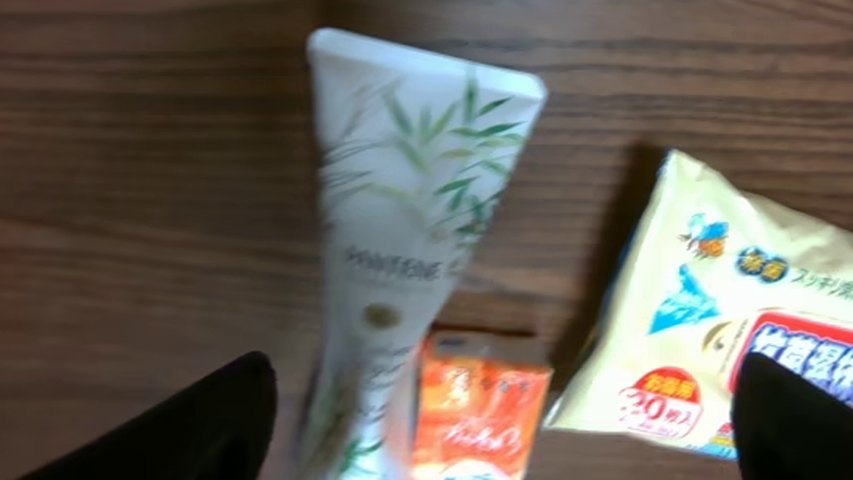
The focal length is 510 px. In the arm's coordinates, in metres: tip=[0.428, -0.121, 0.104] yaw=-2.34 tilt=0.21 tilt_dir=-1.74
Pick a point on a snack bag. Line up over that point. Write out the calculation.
Snack bag: at (746, 278)
Going straight down, the gripper lands at: (452, 232)
Offset right in the image ≈ 0.119 m
Offset up in the image ≈ -0.032 m
Image right, in the arm's axes = (cos(yaw), sin(yaw)) = (cos(-2.34), sin(-2.34)) = (-0.696, -0.718)
Image up, in the arm's axes = (-sin(yaw), cos(yaw)) = (0.718, -0.696)
Move = offset right · image right + offset up · image up = 0.119 · (-0.696, -0.718) + (-0.032) · (0.718, -0.696) = (-0.106, -0.063) m
New position = tip + move = (0.428, -0.121) + (-0.106, -0.063) = (0.322, -0.184) m
Distance to move = √((-0.106)² + (-0.063)²) = 0.123 m
Lined up before the move (within 0.02 m)? 0.123 ≥ 0.02, so no
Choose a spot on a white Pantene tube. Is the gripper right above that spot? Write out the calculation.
White Pantene tube: at (425, 117)
Going straight down, the gripper lands at: (452, 232)
Offset right in the image ≈ -0.007 m
Offset up in the image ≈ 0.035 m
Image right, in the arm's axes = (cos(yaw), sin(yaw)) = (cos(-2.34), sin(-2.34)) = (-0.696, -0.718)
Image up, in the arm's axes = (-sin(yaw), cos(yaw)) = (0.718, -0.696)
Move = offset right · image right + offset up · image up = -0.007 · (-0.696, -0.718) + 0.035 · (0.718, -0.696) = (0.030, -0.019) m
New position = tip + move = (0.428, -0.121) + (0.030, -0.019) = (0.458, -0.140) m
Distance to move = √(0.030² + (-0.019)²) = 0.036 m
Lined up (within 0.02 m)? 0.036 ≥ 0.02, so no
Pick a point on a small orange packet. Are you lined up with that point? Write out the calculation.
Small orange packet: at (484, 370)
Going straight down, the gripper lands at: (452, 232)
Offset right in the image ≈ 0.012 m
Offset up in the image ≈ -0.065 m
Image right, in the arm's axes = (cos(yaw), sin(yaw)) = (cos(-2.34), sin(-2.34)) = (-0.696, -0.718)
Image up, in the arm's axes = (-sin(yaw), cos(yaw)) = (0.718, -0.696)
Move = offset right · image right + offset up · image up = 0.012 · (-0.696, -0.718) + (-0.065) · (0.718, -0.696) = (-0.055, 0.037) m
New position = tip + move = (0.428, -0.121) + (-0.055, 0.037) = (0.373, -0.084) m
Distance to move = √((-0.055)² + 0.037²) = 0.066 m
Lined up (within 0.02 m)? 0.066 ≥ 0.02, so no
